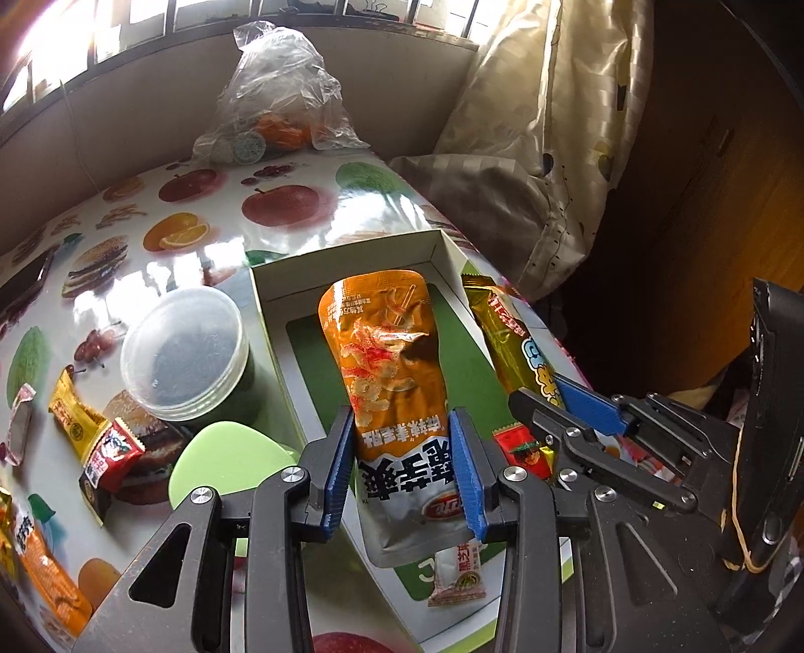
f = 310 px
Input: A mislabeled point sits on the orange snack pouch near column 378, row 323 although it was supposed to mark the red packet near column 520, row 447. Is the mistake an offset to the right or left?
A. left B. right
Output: A. left
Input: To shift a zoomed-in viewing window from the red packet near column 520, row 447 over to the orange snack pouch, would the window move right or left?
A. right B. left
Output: B. left
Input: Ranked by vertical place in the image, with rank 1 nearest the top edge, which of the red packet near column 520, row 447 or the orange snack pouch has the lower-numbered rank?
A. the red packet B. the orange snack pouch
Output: B. the orange snack pouch
